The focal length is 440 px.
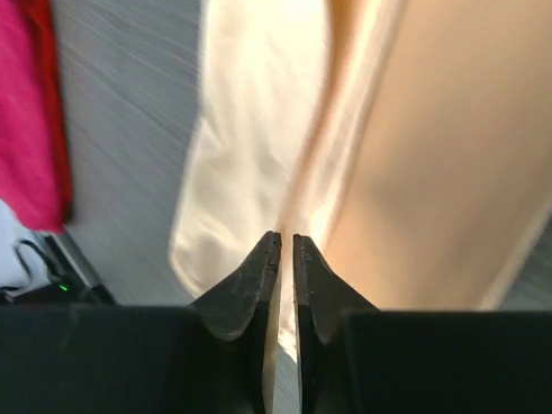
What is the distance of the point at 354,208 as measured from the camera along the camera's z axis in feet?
0.566

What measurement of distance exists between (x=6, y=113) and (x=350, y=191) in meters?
0.456

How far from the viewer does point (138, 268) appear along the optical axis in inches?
14.85

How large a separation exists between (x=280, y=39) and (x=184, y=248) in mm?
139

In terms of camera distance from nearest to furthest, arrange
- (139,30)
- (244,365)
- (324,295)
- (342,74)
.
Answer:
(244,365), (324,295), (342,74), (139,30)

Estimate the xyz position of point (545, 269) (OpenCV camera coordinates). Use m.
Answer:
(0.079, 0.018, 0.126)

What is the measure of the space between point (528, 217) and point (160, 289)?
0.289 meters

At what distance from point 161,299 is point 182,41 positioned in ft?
0.688

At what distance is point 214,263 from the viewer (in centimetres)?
24.9

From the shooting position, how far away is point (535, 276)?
0.129 m

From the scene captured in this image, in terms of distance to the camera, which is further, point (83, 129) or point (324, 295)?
point (83, 129)

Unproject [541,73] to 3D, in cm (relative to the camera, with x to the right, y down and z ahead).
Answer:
(7.0, -3.5, 11.1)

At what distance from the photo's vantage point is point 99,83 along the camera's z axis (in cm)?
33.3

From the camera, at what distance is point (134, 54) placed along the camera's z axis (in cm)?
28.0

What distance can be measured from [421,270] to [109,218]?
1.031 ft

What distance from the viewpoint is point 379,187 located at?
161 millimetres

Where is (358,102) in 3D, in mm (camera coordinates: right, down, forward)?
(29, -37, 155)

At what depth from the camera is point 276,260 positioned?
4.86 inches

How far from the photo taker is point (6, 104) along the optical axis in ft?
1.527

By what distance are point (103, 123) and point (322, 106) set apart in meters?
0.237

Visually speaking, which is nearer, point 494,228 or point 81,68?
point 494,228

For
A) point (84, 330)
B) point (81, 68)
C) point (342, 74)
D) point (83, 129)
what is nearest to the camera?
point (84, 330)

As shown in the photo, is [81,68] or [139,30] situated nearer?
[139,30]
